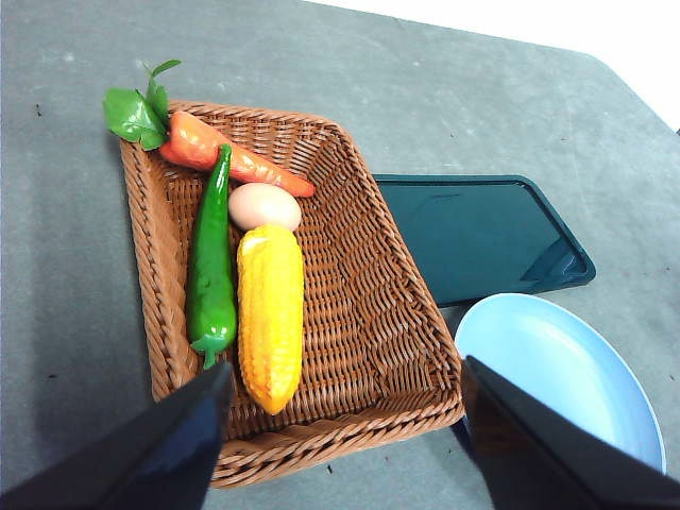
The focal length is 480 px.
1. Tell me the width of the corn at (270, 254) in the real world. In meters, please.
0.042m
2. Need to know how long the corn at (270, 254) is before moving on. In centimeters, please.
13.7cm
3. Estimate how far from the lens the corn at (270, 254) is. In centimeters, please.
34.5cm
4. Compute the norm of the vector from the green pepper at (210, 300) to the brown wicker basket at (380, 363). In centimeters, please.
13.8cm
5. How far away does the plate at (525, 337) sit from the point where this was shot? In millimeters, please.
466mm
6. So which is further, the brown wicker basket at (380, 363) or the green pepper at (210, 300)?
The brown wicker basket
